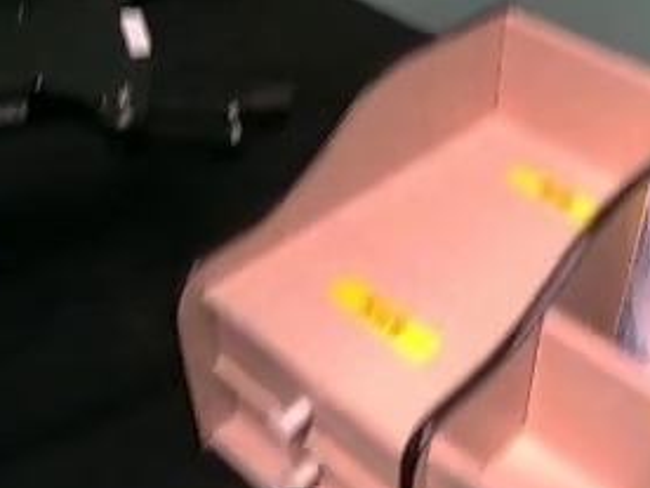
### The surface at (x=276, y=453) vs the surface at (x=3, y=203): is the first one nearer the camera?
yes

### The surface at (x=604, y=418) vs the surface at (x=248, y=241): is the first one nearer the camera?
yes

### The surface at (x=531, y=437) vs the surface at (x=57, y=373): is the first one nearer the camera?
yes

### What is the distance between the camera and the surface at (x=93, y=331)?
about 17.9 in

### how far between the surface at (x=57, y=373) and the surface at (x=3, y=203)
about 5.3 in

